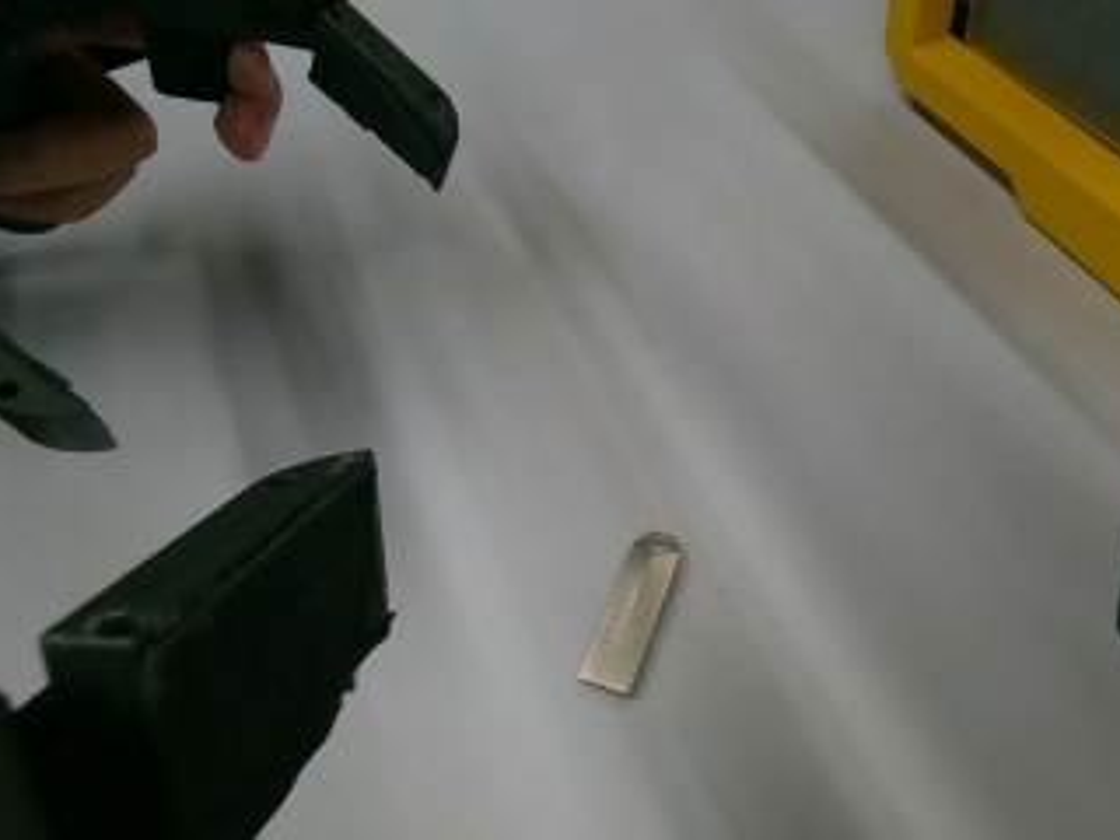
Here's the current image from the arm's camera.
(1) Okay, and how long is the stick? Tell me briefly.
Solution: Tip to tip, the stick measures about 3.8 centimetres.
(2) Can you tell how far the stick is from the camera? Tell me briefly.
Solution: The estimated depth of the stick from the camera is 17.8 centimetres.
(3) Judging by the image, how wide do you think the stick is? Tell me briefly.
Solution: A grasp on the stick requires a jaw opening of about 1.5 centimetres.
